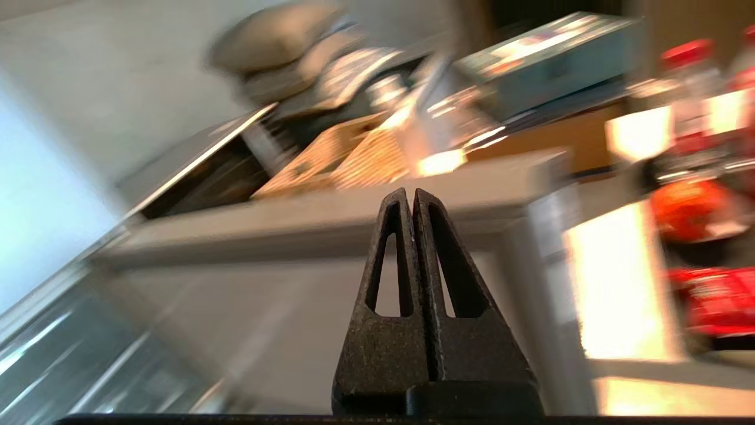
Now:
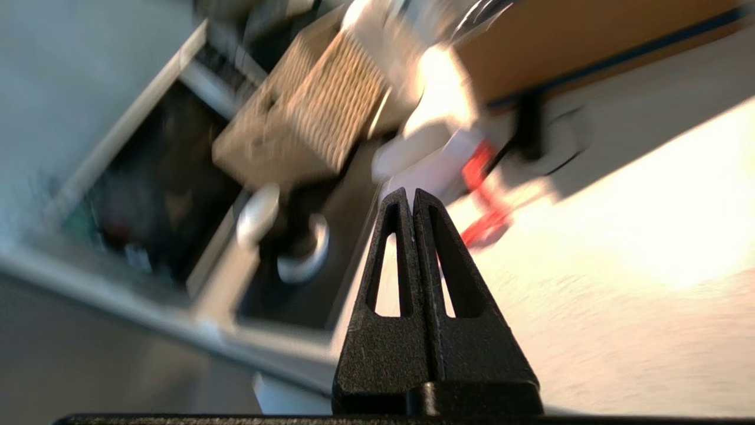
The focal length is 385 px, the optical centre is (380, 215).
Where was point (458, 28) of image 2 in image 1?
[477, 142]
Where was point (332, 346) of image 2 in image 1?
hidden
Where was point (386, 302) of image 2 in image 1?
hidden
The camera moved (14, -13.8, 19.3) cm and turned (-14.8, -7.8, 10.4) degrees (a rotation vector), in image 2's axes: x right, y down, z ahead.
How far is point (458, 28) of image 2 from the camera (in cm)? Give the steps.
Match in image 1: (477, 142)
Lens distortion: small
Without the rotation = (477, 142) rotated by (14.8, 7.8, -10.4) degrees = (521, 0)
Shift in x = 521 − 458 = 63 px
Pixels from centre = 521 − 380 = 141 px
Depth = (focal length × move right − pixels from centre × move ahead) / shift = (385 × 14 − 141 × 19.3) / 63 = (5390 − 2721.3) / 63 = 2668.7 / 63 = 42.4 cm
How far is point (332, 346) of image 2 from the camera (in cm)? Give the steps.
Match in image 1: hidden, so can't triangulate
Depth by eye ≈ 50.9 cm
